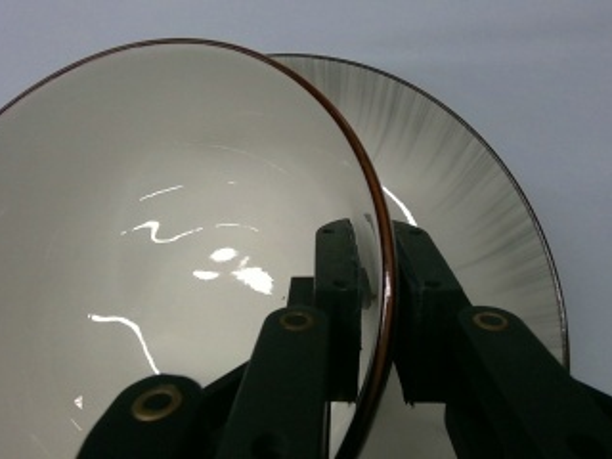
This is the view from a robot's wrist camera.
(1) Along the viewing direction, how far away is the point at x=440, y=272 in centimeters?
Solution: 7.7 cm
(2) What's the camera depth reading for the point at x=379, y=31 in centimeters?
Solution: 17.3 cm
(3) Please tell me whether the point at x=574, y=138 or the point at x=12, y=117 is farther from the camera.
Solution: the point at x=574, y=138
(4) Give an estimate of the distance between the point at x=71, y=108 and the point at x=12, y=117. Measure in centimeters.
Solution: 1.0 cm
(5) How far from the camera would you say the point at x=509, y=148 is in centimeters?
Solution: 14.1 cm
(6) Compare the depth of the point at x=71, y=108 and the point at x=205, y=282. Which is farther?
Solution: the point at x=205, y=282
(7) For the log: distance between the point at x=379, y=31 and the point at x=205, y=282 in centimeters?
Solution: 12.4 cm
